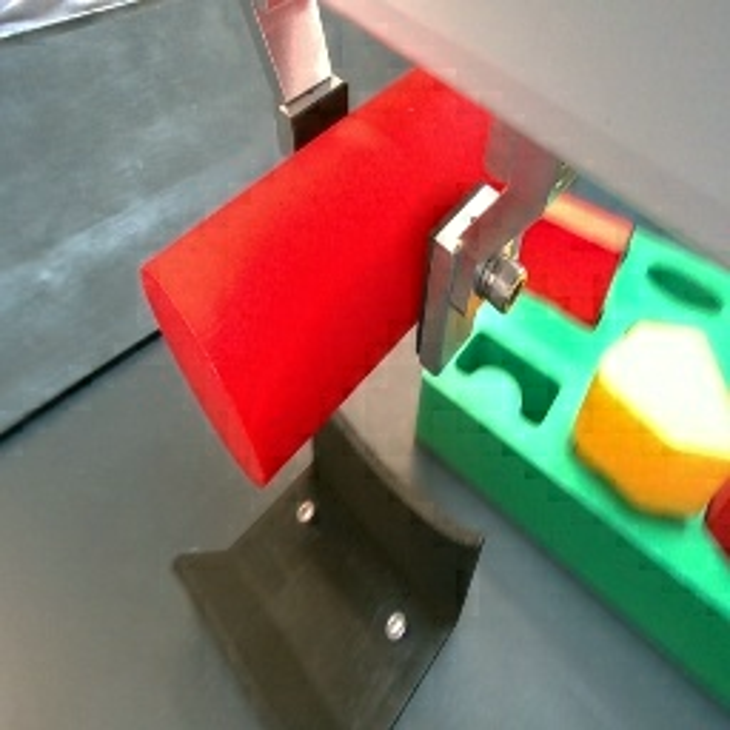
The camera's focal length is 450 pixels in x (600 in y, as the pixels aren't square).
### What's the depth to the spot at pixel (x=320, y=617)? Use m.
0.250 m

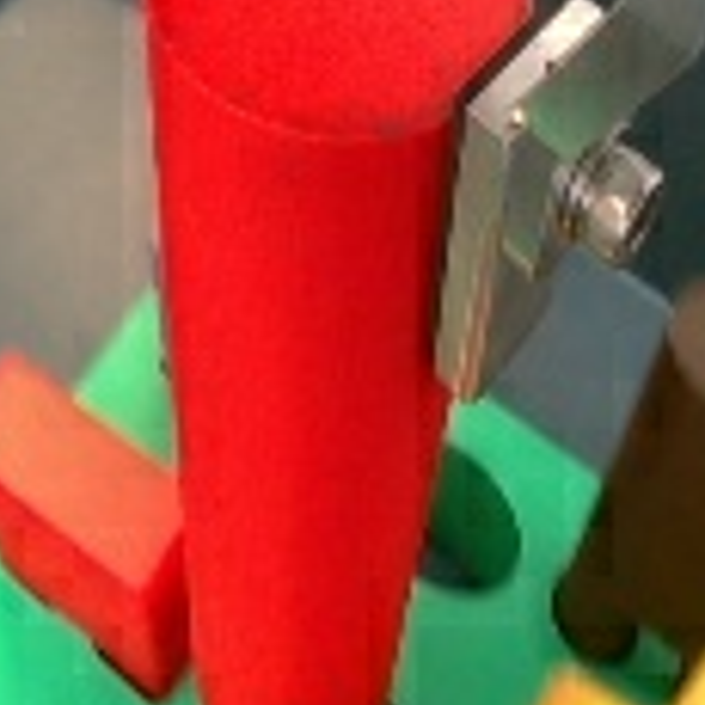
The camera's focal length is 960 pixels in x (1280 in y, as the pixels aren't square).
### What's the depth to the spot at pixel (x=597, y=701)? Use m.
0.168 m

